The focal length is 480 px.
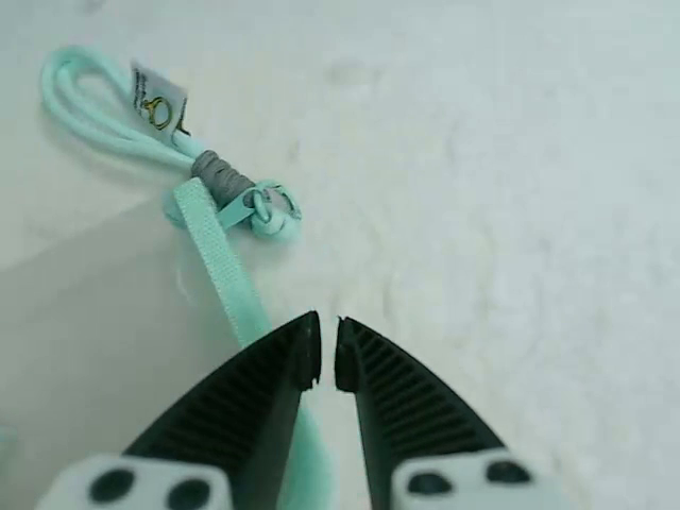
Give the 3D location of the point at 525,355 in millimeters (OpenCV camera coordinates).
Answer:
(71, 41, 195)

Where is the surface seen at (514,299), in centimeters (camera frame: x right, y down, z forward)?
(7.0, 1.9, 20.3)

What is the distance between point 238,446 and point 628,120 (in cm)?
23.5

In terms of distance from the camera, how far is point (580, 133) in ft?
0.756

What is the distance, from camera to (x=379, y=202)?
0.726ft

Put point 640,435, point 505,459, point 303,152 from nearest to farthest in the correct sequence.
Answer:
point 505,459 → point 640,435 → point 303,152

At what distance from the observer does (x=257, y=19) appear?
0.856ft

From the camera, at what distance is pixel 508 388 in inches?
7.51

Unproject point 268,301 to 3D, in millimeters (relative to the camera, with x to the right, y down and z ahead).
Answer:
(-36, 20, 206)

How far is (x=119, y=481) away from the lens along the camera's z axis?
71 mm

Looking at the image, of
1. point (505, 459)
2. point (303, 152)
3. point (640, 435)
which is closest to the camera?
point (505, 459)

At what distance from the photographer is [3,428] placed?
189 millimetres

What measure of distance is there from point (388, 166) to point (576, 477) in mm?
150

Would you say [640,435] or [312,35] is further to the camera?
[312,35]

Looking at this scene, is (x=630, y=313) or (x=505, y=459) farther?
(x=630, y=313)

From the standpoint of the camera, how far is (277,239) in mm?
212

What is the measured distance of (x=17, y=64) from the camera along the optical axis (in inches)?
10.07

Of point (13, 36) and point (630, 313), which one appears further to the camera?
point (13, 36)

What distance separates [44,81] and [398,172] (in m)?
0.188

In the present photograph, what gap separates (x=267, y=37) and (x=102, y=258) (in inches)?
5.56

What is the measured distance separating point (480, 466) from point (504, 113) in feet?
0.652

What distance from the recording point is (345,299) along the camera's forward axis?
0.205 m

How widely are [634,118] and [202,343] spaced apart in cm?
22.7
